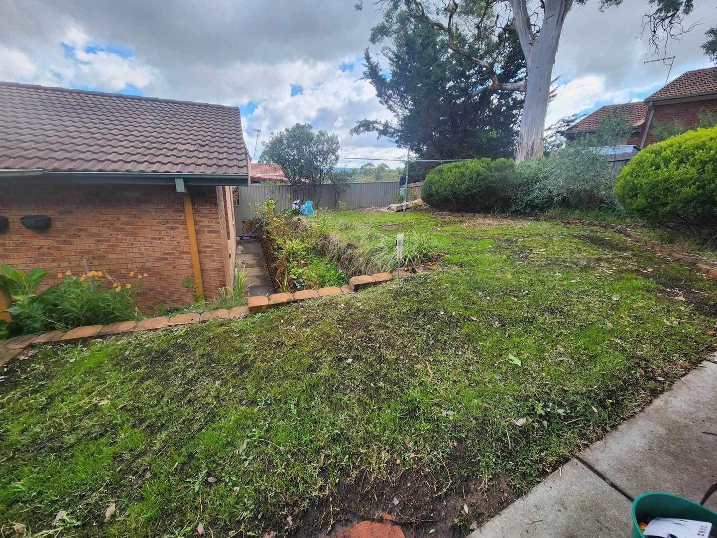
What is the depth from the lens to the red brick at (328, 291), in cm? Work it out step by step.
Edge pixels: (317, 293), (341, 289)
Actual size across the line of sight ≈ 27.9 cm
Apparent size = sqrt((341 - 317)^2 + (293 - 289)^2) = 24 px
Focal length ≈ 280 px
Depth = focal length * actual size / apparent size = 280 * 27.9 / 24 = 325.5 cm
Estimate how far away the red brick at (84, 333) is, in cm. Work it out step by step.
Edge pixels: (62, 336), (101, 329)
Actual size across the line of sight ≈ 35.0 cm
Apparent size = sqrt((101 - 62)^2 + (336 - 329)^2) = 40 px
Depth = focal length * actual size / apparent size = 280 * 35.0 / 40 = 245.0 cm
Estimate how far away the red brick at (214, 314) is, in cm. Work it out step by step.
Edge pixels: (199, 316), (229, 312)
Actual size across the line of sight ≈ 29.6 cm
Apparent size = sqrt((229 - 199)^2 + (316 - 312)^2) = 30 px
Depth = focal length * actual size / apparent size = 280 * 29.6 / 30 = 276.3 cm
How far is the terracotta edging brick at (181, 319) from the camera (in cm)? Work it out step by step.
Edge pixels: (169, 320), (199, 317)
Actual size across the line of sight ≈ 29.6 cm
Apparent size = sqrt((199 - 169)^2 + (320 - 317)^2) = 30 px
Depth = focal length * actual size / apparent size = 280 * 29.6 / 30 = 276.3 cm
